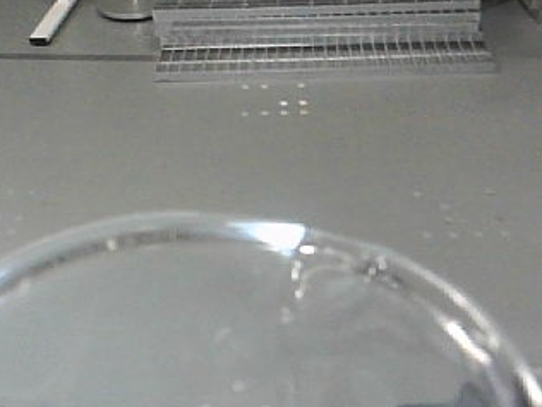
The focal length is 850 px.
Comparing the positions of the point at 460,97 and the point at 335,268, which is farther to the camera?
the point at 460,97

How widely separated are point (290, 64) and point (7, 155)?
0.897 metres

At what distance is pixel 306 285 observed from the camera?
115mm

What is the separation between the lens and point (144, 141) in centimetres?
226.4

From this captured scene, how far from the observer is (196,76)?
2.567 metres

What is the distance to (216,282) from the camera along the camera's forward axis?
117mm

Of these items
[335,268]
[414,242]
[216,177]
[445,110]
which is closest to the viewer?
[335,268]

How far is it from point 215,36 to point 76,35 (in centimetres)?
52.6

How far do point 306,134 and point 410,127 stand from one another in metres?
0.275

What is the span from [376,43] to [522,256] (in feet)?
3.469

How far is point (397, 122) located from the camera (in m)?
2.311

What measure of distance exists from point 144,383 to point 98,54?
2.725 m

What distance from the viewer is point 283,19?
104.25 inches

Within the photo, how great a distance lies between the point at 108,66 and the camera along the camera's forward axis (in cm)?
266.4

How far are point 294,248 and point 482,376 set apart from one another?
2.9cm

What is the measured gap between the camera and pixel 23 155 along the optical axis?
2224 millimetres

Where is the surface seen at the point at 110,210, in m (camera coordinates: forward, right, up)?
(1.992, -0.381, -0.016)

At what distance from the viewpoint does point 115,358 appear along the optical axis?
11.8 centimetres

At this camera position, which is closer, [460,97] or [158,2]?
[460,97]

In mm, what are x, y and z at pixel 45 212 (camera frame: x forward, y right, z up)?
(2000, -541, -20)

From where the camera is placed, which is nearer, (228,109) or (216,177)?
(216,177)

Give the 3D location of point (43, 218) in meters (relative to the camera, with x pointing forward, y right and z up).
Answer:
(1.974, -0.538, -0.036)

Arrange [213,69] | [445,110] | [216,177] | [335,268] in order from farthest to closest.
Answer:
1. [213,69]
2. [445,110]
3. [216,177]
4. [335,268]
